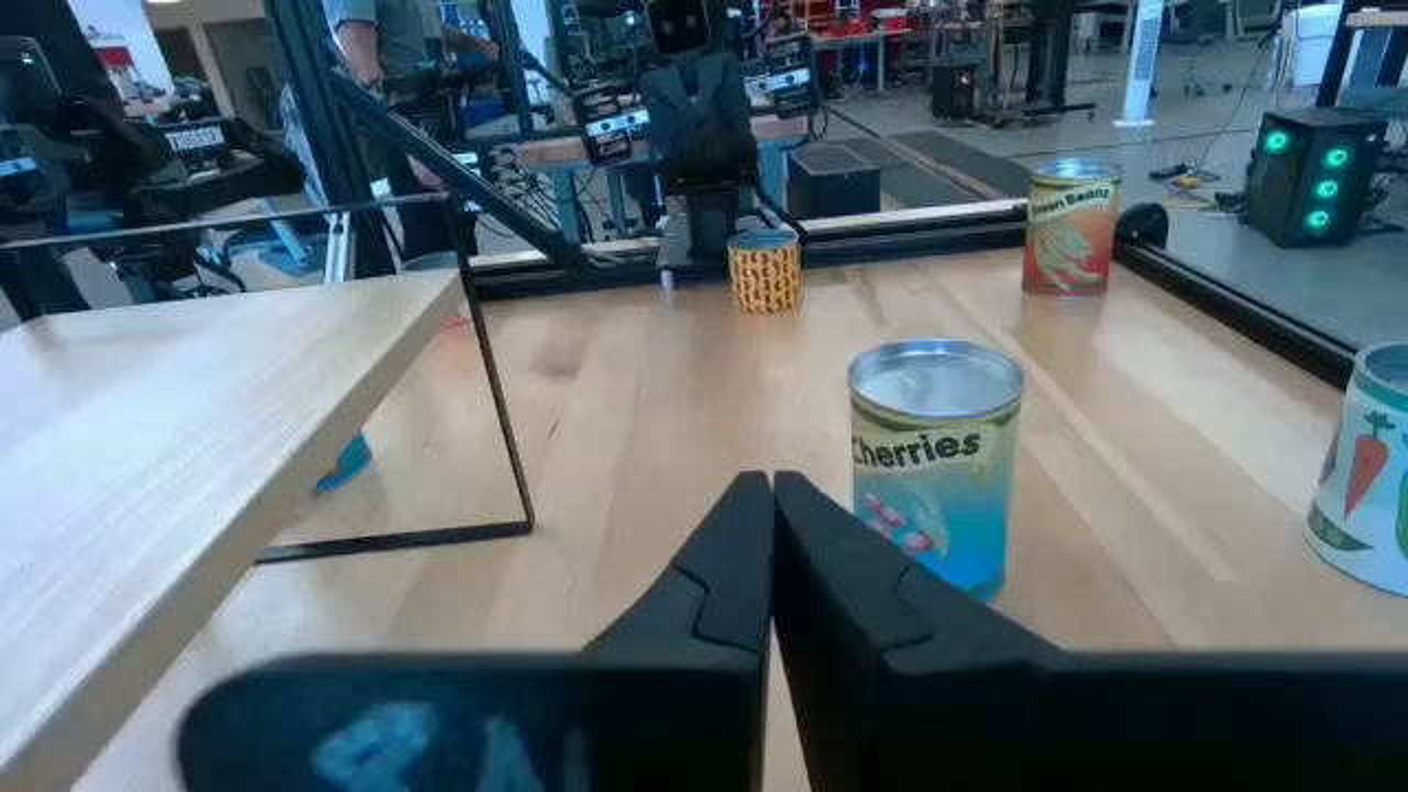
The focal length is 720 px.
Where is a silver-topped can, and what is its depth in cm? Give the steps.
Pixel: (936, 386)
Edges: (854, 457), (1010, 472)
Size in pixels = √((1010 - 854)² + (472 - 457)²) = 157 px
Actual size ≈ 5.9 cm
Distance = focal length × actual size / size in pixels = 720 × 5.9 / 157 = 27.1 cm
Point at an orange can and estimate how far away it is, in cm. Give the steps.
Pixel: (1072, 207)
Edges: (1063, 296), (1078, 159)
Size in pixels = √((1078 - 1063)² + (296 - 159)²) = 138 px
Actual size ≈ 11.1 cm
Distance = focal length × actual size / size in pixels = 720 × 11.1 / 138 = 57.9 cm
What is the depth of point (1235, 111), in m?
3.505
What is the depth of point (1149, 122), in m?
3.569
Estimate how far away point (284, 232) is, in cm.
31.9
